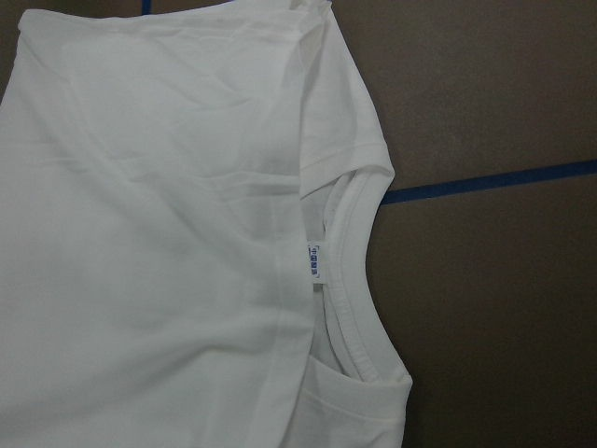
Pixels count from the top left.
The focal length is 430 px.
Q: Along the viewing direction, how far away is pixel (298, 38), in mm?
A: 381 millimeters
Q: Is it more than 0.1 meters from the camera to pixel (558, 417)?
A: yes
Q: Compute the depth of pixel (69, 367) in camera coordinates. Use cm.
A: 30.4 centimeters
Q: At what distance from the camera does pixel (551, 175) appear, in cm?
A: 29.8 centimeters
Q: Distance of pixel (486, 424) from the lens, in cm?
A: 25.4 centimeters
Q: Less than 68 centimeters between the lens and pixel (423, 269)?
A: yes
